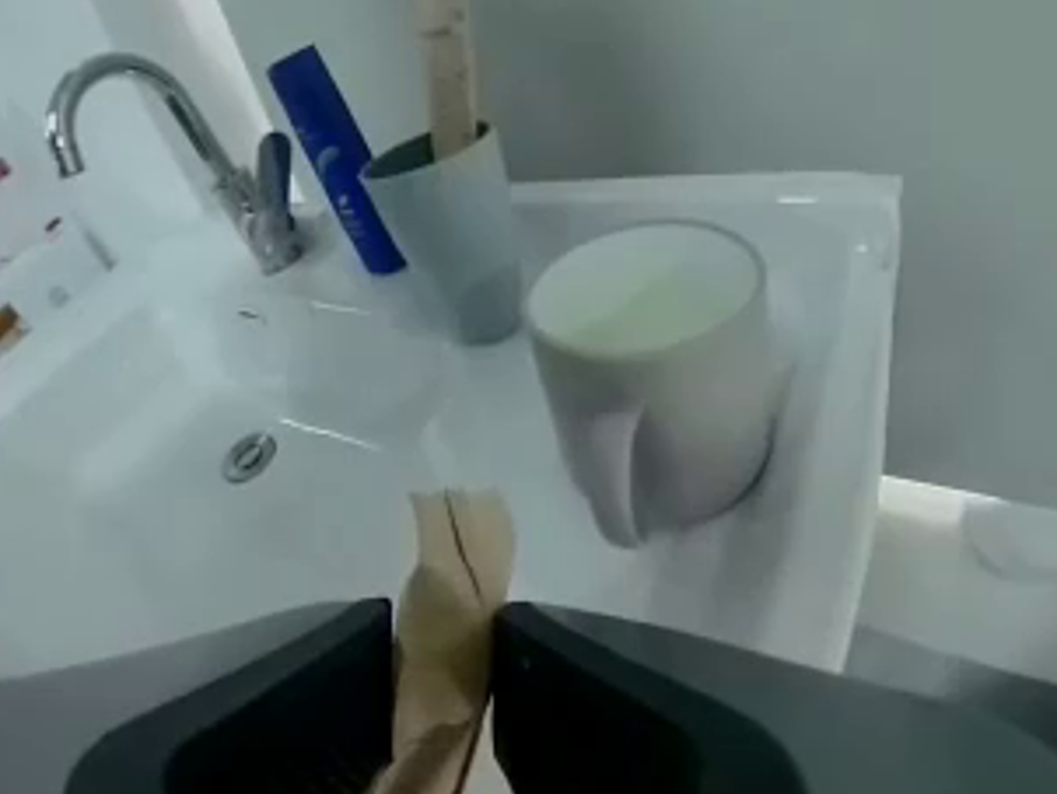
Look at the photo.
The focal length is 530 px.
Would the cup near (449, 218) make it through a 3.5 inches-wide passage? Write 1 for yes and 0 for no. 1
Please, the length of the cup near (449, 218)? ~5.1 inches
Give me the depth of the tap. ~18.7 inches
